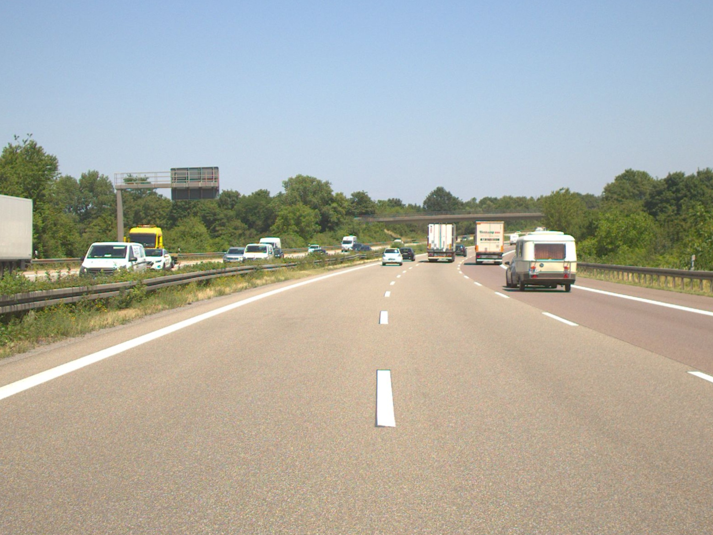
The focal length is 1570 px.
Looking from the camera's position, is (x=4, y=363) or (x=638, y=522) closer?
(x=638, y=522)

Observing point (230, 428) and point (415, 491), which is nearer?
point (415, 491)

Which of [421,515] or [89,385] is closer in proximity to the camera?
[421,515]

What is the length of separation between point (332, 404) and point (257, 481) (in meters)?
4.99

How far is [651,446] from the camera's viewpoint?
479 inches

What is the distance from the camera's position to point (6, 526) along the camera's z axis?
851cm

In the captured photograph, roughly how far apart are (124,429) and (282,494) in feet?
12.4

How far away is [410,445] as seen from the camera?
12.1 m

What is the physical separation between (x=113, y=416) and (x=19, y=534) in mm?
5748

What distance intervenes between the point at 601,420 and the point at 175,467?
15.4 ft

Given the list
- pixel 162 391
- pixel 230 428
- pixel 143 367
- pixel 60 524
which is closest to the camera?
pixel 60 524

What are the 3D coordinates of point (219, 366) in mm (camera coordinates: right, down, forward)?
(-1722, 1234, 19768)

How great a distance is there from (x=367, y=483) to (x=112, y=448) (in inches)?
100

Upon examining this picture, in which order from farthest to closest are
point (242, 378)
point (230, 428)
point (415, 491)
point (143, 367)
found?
1. point (143, 367)
2. point (242, 378)
3. point (230, 428)
4. point (415, 491)

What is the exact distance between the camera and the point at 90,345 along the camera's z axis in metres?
24.1

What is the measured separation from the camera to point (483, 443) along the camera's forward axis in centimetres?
1223

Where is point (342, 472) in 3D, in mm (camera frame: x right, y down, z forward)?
(-95, 1374, 10608)

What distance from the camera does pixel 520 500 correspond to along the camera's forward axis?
944 centimetres

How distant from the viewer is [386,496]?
379 inches

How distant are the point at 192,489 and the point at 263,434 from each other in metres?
2.86

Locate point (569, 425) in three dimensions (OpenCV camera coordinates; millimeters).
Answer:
(1843, 1361, 13571)

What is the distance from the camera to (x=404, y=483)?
33.2 feet

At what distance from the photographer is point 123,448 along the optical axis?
11772mm
